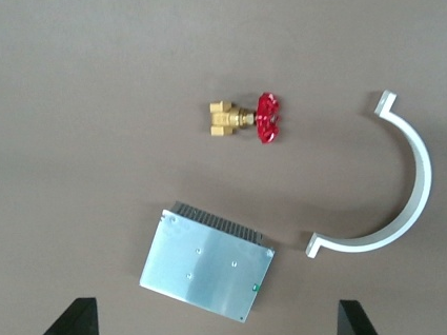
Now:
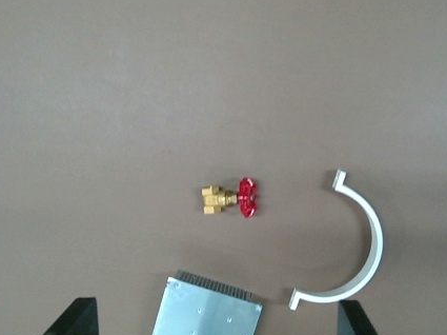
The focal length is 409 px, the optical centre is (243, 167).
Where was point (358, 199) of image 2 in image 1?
[406, 130]
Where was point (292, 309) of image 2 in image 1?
[310, 256]
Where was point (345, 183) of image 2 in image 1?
[392, 109]
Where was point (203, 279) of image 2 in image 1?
[205, 214]
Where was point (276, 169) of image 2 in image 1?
[305, 84]
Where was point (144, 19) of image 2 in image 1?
out of view
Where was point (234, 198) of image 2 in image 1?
[250, 118]
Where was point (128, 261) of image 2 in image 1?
[116, 187]
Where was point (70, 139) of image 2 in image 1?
[45, 28]
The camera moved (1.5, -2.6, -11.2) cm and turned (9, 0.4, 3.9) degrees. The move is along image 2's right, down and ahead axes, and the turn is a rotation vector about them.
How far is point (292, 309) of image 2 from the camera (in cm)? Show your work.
In image 1: (310, 256)
Lens distortion: small
Corrected for the turn = (310, 256) rotated by (-9, -0.4, -3.9) degrees = (319, 321)
Shift in x = 319 - 292 = 27 px
Pixels from centre = 319 - 243 = 76 px
Depth = (focal length * move right - pixels from centre * move ahead) / shift = (409 * 1.5 - 76 * (-11.2)) / 27 = (613.5 - (-851.2)) / 27 = 1464.7 / 27 = 54.2 cm
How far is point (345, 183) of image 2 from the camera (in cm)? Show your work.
In image 1: (392, 109)
Lens distortion: small
Corrected for the turn = (392, 109) rotated by (-9, -0.4, -3.9) degrees = (385, 164)
Shift in x = 385 - 345 = 40 px
Pixels from centre = 385 - 243 = 142 px
Depth = (focal length * move right - pixels from centre * move ahead) / shift = (409 * 1.5 - 142 * (-11.2)) / 40 = (613.5 - (-1590.4)) / 40 = 2203.9 / 40 = 55.1 cm
